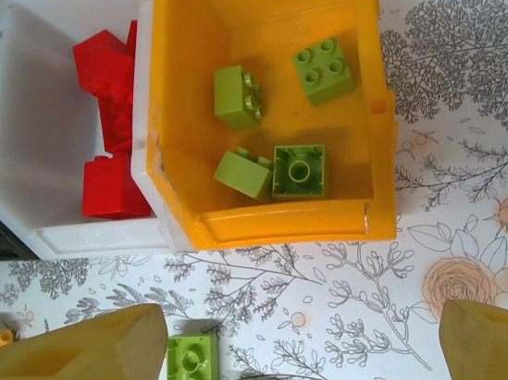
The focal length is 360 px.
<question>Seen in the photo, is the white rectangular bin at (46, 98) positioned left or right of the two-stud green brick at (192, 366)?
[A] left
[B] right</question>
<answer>[A] left</answer>
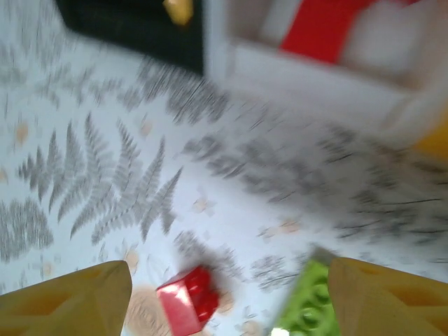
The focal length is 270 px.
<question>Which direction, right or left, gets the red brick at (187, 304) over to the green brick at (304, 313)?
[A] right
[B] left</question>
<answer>[A] right</answer>
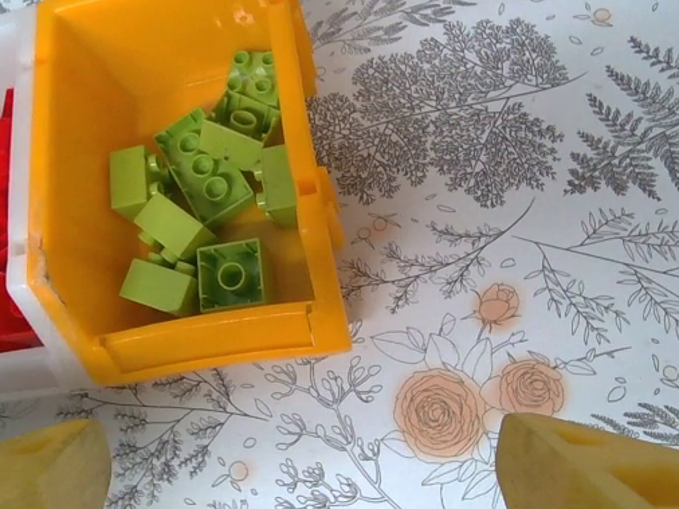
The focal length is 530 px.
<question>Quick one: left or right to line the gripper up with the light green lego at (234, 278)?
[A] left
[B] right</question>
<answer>[A] left</answer>
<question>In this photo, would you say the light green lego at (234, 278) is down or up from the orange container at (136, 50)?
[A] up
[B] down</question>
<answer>[B] down</answer>
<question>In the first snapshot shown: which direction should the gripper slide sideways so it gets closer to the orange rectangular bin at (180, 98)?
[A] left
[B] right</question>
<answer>[A] left</answer>
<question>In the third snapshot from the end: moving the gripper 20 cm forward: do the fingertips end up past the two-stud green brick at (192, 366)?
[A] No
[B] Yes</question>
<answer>[B] Yes</answer>
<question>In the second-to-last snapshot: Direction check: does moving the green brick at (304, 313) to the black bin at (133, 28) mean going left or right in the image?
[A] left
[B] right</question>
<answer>[A] left</answer>
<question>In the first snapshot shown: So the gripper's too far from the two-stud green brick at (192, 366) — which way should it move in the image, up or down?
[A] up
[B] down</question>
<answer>[B] down</answer>
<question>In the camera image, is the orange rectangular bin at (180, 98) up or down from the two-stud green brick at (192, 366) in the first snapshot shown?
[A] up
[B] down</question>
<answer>[A] up</answer>
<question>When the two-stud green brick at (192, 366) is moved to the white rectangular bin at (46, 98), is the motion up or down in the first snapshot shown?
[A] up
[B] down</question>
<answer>[A] up</answer>
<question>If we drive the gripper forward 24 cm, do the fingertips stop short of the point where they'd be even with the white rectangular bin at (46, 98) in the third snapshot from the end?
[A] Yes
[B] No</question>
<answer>[B] No</answer>
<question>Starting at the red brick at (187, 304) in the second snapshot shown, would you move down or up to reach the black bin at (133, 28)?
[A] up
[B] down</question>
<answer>[A] up</answer>
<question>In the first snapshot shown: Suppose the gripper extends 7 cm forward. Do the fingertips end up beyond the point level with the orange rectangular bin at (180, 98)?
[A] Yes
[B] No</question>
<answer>[B] No</answer>
